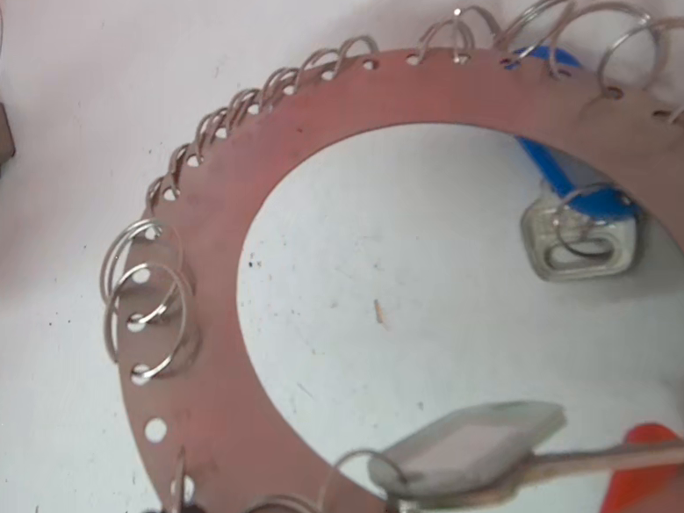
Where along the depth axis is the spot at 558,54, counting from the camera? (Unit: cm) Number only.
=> 17.5
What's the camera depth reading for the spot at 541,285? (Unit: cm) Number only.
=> 17.6
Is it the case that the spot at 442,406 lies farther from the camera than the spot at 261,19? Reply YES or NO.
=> NO.
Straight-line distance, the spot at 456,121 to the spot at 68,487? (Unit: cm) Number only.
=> 26.4
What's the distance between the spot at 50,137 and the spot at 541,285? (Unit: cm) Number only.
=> 29.3
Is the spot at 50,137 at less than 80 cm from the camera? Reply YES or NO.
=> YES.
